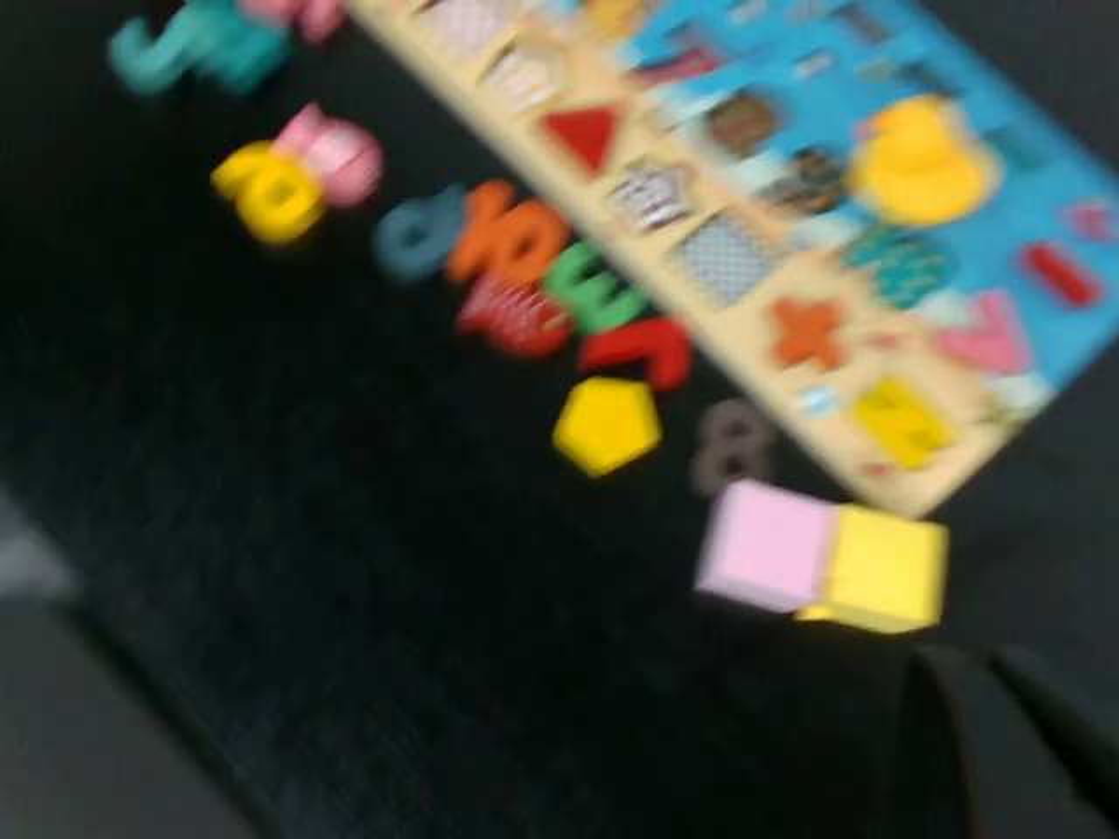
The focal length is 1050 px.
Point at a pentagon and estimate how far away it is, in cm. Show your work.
Position in the image: (609, 427)
Endpoints: (556, 448), (653, 396)
Size in pixels = √((653 − 556)² + (448 − 396)²) = 110 px
Physical size ≈ 4.3 cm
Distance = focal length × physical size / size in pixels = 1050 × 4.3 / 110 = 41.0 cm
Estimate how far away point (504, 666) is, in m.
0.376
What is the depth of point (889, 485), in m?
0.402
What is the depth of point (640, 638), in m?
0.381
